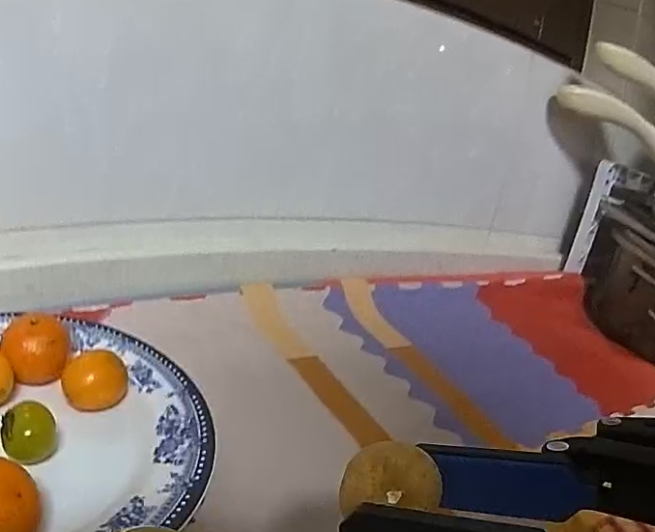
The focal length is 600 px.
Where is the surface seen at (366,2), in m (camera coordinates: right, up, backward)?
(0.040, 0.194, -0.408)

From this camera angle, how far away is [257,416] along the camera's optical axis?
319 millimetres

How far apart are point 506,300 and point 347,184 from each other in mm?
205

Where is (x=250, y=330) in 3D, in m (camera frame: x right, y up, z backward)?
(-0.052, -0.044, -0.397)

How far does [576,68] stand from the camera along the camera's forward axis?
0.658 meters

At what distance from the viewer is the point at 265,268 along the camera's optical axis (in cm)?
43.9

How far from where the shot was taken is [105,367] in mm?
284

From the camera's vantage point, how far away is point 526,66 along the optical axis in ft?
1.702

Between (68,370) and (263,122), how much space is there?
0.721ft

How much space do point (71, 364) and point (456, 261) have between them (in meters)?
0.378

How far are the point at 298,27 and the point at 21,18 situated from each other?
7.02 inches

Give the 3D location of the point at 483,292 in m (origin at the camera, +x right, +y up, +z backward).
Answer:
(0.151, -0.018, -0.562)

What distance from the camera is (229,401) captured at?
0.325 meters

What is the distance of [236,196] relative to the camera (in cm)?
42.1

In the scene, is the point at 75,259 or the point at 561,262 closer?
the point at 75,259

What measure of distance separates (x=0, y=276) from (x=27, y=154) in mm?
80

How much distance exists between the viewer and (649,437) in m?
0.157

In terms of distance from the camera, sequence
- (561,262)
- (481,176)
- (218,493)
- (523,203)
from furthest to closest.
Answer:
(561,262), (523,203), (481,176), (218,493)

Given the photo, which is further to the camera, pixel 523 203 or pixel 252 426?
pixel 523 203

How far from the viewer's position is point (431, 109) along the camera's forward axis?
48.2 cm

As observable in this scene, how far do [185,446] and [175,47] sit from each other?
243 mm

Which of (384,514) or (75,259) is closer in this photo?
(384,514)

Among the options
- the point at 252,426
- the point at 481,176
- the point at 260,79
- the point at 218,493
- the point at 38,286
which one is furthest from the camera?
the point at 481,176
